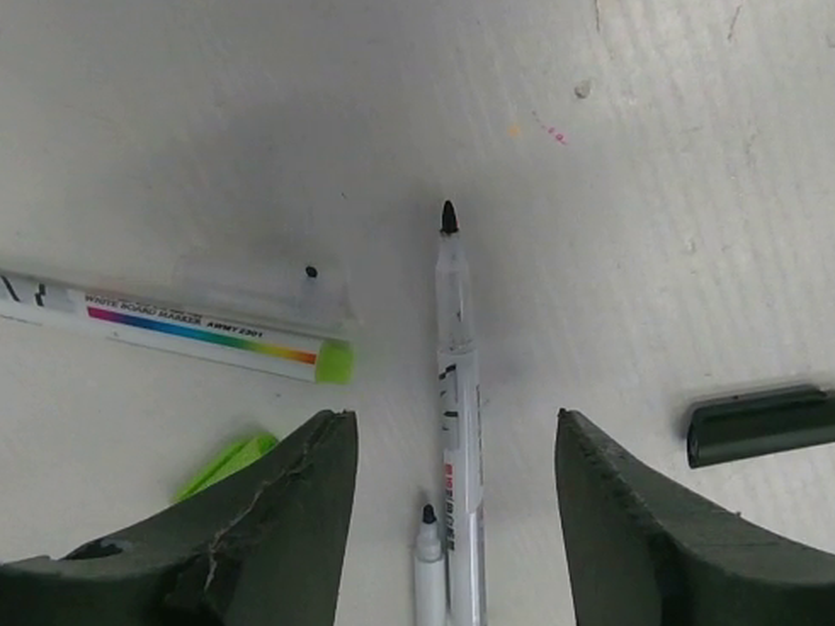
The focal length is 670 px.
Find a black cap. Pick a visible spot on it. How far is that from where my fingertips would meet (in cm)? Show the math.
Where the fingertips would meet: at (453, 424), depth ≈ 14.9 cm
Black cap: at (776, 422), depth ≈ 16.5 cm
Forward = object depth − fingertip depth = 16.5 − 14.9 = 1.6 cm
Right of the fingertips ≈ 8.0 cm
Down from the fingertips ≈ 0.2 cm
Distance = √(forward² + right² + down²) = √(1.6² + 8.0² + 0.2²) = 8.2 cm
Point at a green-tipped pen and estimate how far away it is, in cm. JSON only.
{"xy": [147, 318], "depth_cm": 16.1}
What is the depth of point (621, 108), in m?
0.142
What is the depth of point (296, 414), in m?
0.180
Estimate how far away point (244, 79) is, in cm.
14.3
